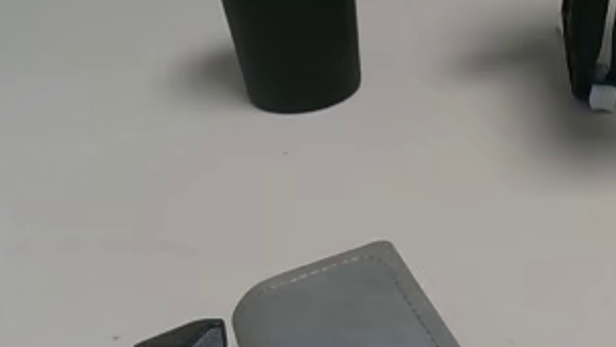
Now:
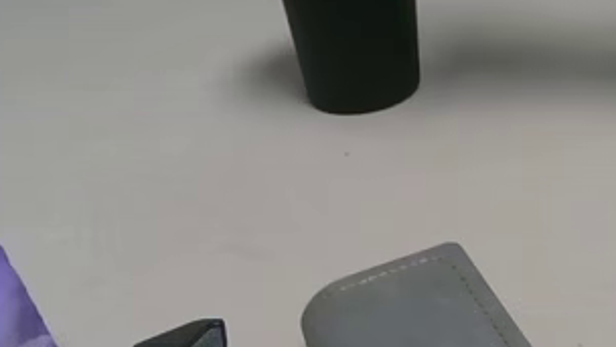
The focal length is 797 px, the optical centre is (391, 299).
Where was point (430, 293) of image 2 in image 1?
[360, 291]
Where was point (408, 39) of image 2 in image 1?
[347, 39]
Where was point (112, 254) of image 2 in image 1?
[43, 254]
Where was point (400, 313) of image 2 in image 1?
[330, 311]
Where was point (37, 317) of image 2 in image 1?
out of view
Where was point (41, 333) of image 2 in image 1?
out of view
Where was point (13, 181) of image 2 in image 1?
out of view
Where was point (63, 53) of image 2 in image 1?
out of view
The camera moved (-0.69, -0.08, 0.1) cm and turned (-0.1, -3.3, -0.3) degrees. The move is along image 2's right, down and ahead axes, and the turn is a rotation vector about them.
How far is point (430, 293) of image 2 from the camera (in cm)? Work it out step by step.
Match in image 1: (360, 291)
Lens distortion: small
Without the rotation = (360, 291) rotated by (0.1, 3.3, 0.3) degrees = (406, 290)
Parallax in x = 406 − 430 = -24 px
Pixels from centre = 406 − 391 = 15 px
Depth = (focal length × move right − pixels from centre × move ahead) / parallax = (797 × (-0.69) − 15 × 0.1) / (-24) = (-549.93 − 1.5) / (-24) = -551.43 / (-24) = 23.0 cm
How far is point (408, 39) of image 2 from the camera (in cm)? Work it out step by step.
Match in image 1: (347, 39)
Lens distortion: small
Without the rotation = (347, 39) rotated by (0.1, 3.3, 0.3) degrees = (394, 38)
Parallax in x = 394 − 408 = -14 px
Pixels from centre = 394 − 391 = 3 px
Depth = (focal length × move right − pixels from centre × move ahead) / parallax = (797 × (-0.69) − 3 × 0.1) / (-14) = (-549.93 − 0.3) / (-14) = -550.23 / (-14) = 39.3 cm
